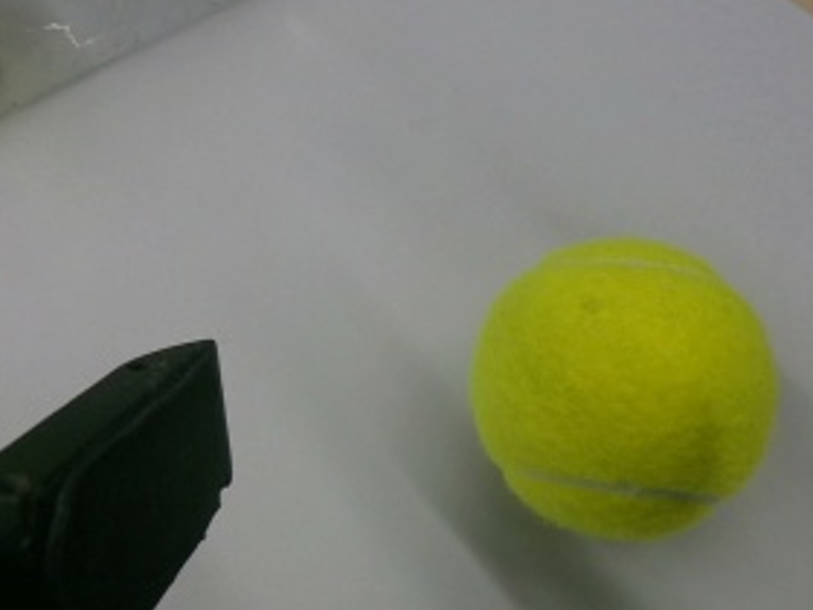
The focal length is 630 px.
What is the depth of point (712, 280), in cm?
12.6
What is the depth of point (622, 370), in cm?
11.3
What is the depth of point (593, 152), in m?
0.210
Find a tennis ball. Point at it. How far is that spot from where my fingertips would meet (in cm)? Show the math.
Where the fingertips would meet: at (527, 373), depth ~ 11.2 cm
Tennis ball: at (625, 381), depth ~ 11.3 cm
Ahead = object depth - fingertip depth = 11.3 - 11.2 = 0.1 cm
Right of the fingertips ~ 1.8 cm
Down from the fingertips ~ 0.2 cm
Total distance = sqrt(ahead**2 + right**2 + down**2) = sqrt(0.1**2 + 1.8**2 + 0.2**2) = 1.8 cm
